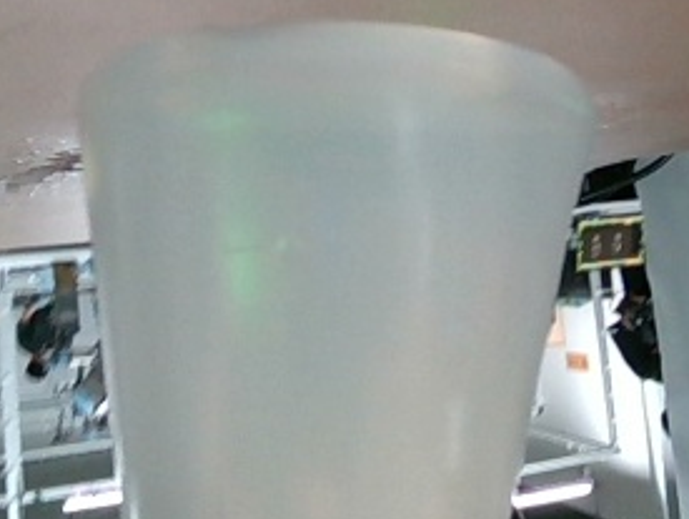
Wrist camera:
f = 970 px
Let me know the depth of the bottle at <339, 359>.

The bottle at <339, 359> sits about 4.4 inches away.

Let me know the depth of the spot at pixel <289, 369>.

The spot at pixel <289, 369> sits about 4.4 inches away.

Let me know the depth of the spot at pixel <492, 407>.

The spot at pixel <492, 407> sits about 4.6 inches away.

